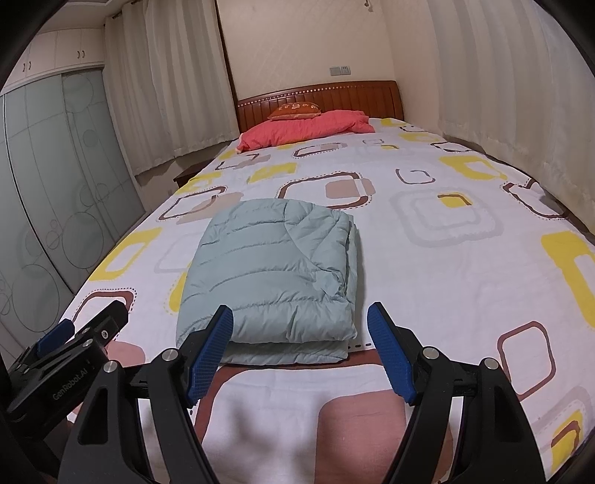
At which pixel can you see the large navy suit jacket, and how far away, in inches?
This photo doesn't show any large navy suit jacket.
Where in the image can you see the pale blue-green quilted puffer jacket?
(273, 275)
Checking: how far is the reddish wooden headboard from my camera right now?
Depth: 60.4 in.
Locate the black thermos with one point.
I don't see any black thermos in this image.
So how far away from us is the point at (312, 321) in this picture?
The point at (312, 321) sits about 8.3 in away.
